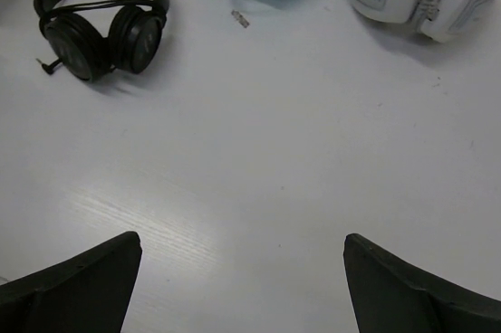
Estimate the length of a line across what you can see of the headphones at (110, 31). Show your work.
Actual span ~ 12.4 cm
Endpoints: (41, 31), (161, 31)
Apparent span = 161 - 41 = 120 px
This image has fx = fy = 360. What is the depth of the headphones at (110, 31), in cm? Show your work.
Distance = focal length * actual span / apparent span = 360 * 12.4 / 120 = 37.2 cm
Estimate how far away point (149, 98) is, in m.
0.41
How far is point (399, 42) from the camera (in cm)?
45.1
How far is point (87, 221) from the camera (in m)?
0.36
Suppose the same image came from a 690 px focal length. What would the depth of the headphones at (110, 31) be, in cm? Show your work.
Distance = focal length * actual span / apparent span = 690 * 12.4 / 120 = 71.3 cm
